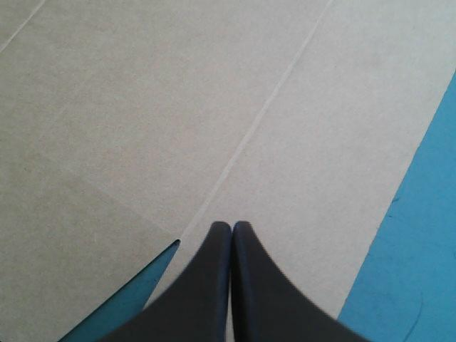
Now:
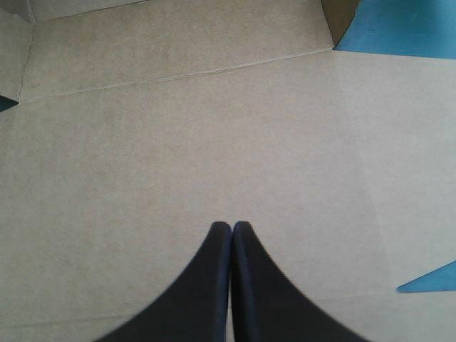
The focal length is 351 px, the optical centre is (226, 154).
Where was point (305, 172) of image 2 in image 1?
[248, 181]
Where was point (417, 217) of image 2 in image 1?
[355, 233]
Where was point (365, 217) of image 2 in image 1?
[305, 232]
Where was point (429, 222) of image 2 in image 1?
[367, 238]
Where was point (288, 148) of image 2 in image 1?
[231, 152]
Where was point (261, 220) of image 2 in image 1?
[198, 233]
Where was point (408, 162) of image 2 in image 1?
[352, 174]
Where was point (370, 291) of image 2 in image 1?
hidden
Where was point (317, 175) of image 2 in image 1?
[260, 184]
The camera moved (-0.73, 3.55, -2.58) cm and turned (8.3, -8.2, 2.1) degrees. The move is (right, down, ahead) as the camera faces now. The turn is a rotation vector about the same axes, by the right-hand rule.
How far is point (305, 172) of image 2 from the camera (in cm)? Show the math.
Match in image 1: (248, 181)
Lens distortion: small
Without the rotation = (248, 181) rotated by (-8.3, 8.2, -2.1) degrees = (302, 232)
Disparity in y = 232 - 172 = 60 px
Pixels from centre = 232 - 154 = 78 px
Depth = (focal length * move down - pixels from centre * move ahead) / disparity = (351 * 3.55 - 78 * (-2.58)) / 60 = (1246.05 - (-201.24)) / 60 = 1447.29 / 60 = 24.1 cm
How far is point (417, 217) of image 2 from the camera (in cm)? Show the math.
Match in image 1: (355, 233)
Lens distortion: small
Without the rotation = (355, 233) rotated by (-8.3, 8.2, -2.1) degrees = (428, 290)
Disparity in y = 290 - 217 = 73 px
Pixels from centre = 290 - 154 = 136 px
Depth = (focal length * move down - pixels from centre * move ahead) / disparity = (351 * 3.55 - 136 * (-2.58)) / 73 = (1246.05 - (-350.88)) / 73 = 1596.93 / 73 = 21.9 cm
